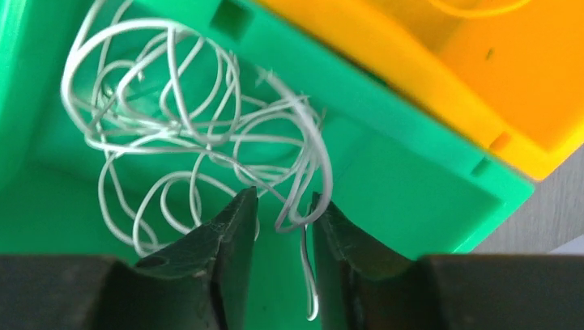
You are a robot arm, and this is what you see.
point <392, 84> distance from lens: 87 mm
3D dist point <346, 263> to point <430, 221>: 88 mm
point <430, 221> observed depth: 147 mm
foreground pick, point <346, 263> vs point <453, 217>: point <346, 263>
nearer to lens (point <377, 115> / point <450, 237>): point <377, 115>
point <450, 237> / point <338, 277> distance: 84 mm
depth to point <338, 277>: 72 mm
